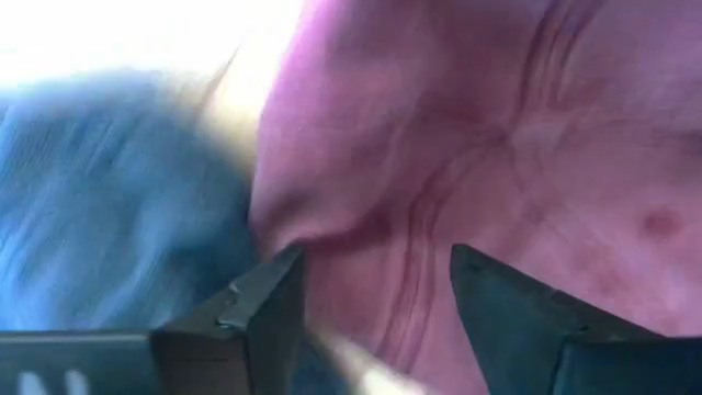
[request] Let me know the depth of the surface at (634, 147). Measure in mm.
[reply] 129 mm
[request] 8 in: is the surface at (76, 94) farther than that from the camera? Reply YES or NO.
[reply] NO
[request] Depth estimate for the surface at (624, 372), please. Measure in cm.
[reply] 4.9 cm
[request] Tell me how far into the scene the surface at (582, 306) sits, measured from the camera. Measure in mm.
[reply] 71 mm
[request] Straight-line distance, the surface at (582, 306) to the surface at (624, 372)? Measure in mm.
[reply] 23 mm
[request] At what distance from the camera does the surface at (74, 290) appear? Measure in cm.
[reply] 10.9 cm
